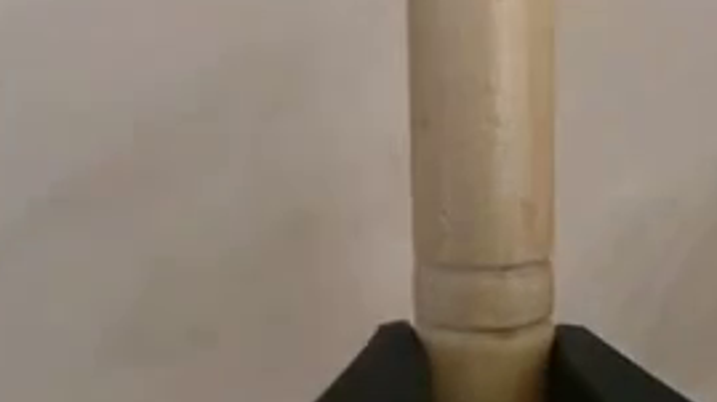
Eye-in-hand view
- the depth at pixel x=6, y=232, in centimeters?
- It's 16.3 centimeters away.
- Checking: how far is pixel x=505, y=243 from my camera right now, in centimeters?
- Roughly 9.3 centimeters.
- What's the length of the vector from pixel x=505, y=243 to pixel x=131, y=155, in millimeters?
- They're about 97 millimeters apart.
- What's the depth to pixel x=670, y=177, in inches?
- I'd say 7.2 inches.
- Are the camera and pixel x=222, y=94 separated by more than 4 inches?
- yes
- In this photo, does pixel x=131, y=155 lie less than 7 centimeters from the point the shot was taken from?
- no
